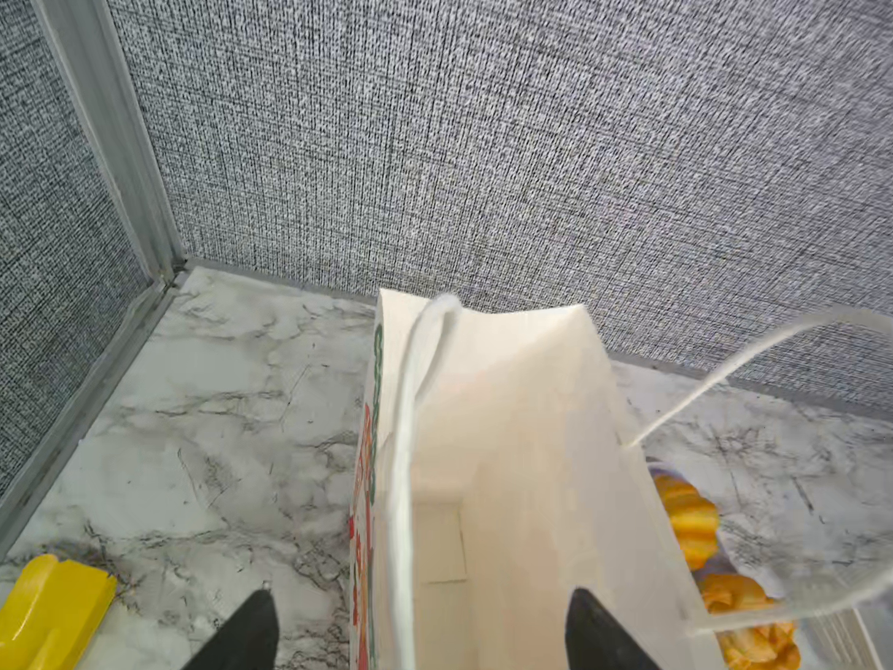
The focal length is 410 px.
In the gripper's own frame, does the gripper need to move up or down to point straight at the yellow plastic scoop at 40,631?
down

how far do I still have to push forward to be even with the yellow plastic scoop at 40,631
0.131 meters

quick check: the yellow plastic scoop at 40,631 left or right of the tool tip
left

